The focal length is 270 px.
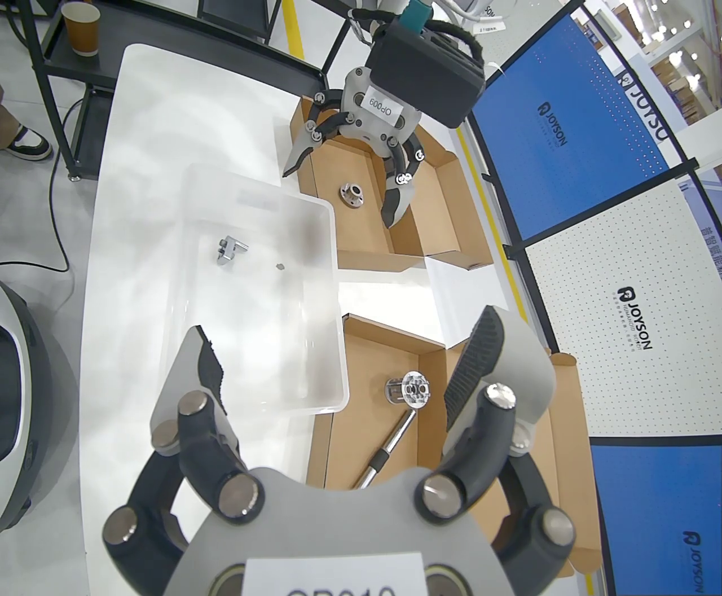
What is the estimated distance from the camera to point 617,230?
1556 mm

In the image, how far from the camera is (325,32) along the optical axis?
1.747m

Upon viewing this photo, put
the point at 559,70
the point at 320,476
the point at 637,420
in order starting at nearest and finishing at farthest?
the point at 320,476, the point at 637,420, the point at 559,70

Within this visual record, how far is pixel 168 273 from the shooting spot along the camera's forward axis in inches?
13.65

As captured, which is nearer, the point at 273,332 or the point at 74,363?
the point at 273,332

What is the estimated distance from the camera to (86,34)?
52.1 centimetres

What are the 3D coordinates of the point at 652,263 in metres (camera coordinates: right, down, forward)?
(1.684, -0.215, 1.427)

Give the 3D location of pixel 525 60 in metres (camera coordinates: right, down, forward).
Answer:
(1.288, -1.816, 1.884)

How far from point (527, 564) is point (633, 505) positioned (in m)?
2.406

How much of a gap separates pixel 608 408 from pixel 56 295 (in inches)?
104.82

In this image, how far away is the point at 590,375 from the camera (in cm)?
167.6

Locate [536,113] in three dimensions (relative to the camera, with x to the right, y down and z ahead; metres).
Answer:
(1.318, -1.359, 1.864)

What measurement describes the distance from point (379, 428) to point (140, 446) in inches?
12.43

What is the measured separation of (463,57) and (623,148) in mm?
2194

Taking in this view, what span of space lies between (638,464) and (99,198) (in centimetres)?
250.9

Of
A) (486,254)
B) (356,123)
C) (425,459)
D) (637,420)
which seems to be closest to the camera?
(356,123)

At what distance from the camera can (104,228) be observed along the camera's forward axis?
0.319 metres

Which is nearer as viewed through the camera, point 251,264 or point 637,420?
point 251,264

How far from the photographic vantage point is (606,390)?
1609 millimetres

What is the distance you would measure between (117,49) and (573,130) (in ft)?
7.825

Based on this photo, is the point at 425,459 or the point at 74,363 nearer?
the point at 425,459

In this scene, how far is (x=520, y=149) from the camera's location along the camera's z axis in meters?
1.982

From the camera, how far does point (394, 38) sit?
0.141 metres
